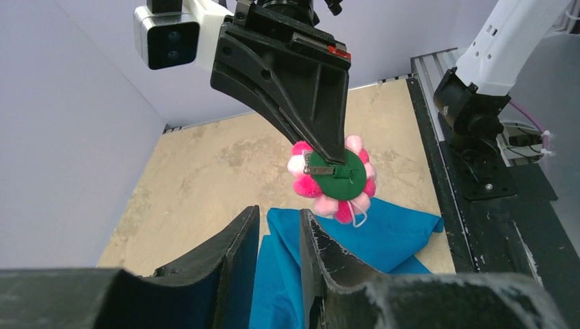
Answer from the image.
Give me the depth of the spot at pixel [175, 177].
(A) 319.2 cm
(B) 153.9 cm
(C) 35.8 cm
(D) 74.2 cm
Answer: (D)
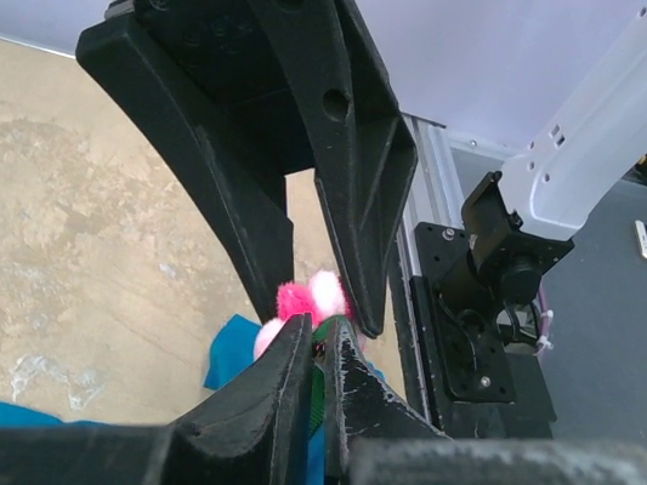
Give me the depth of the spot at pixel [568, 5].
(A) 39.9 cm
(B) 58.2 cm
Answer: (B)
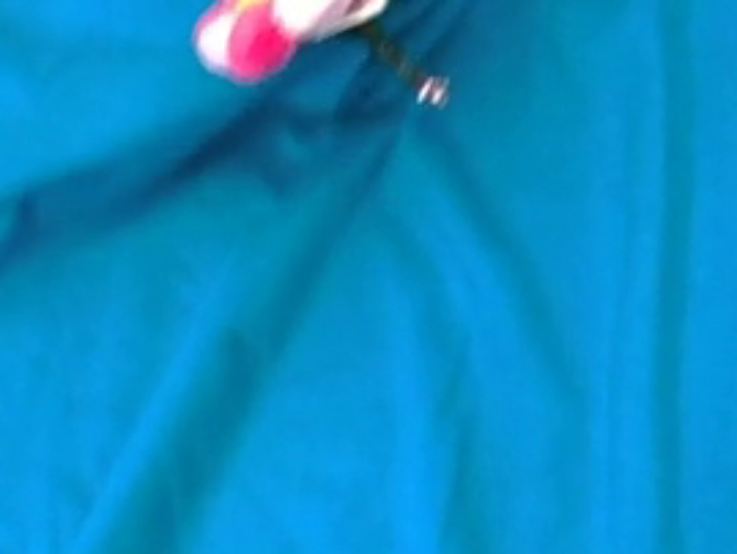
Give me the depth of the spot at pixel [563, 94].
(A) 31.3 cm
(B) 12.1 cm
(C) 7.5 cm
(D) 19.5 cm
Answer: (A)
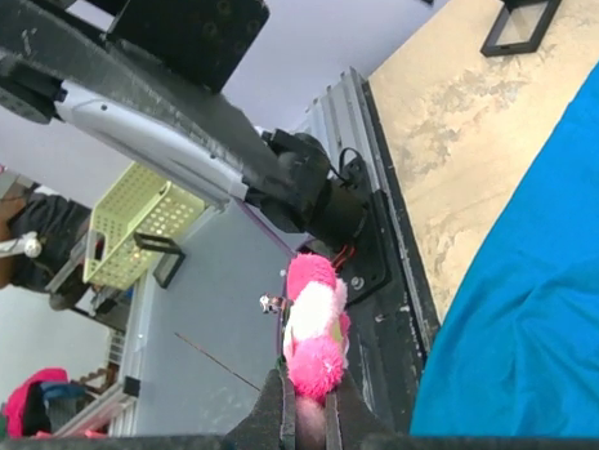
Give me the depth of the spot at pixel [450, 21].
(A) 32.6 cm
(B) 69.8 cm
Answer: (B)
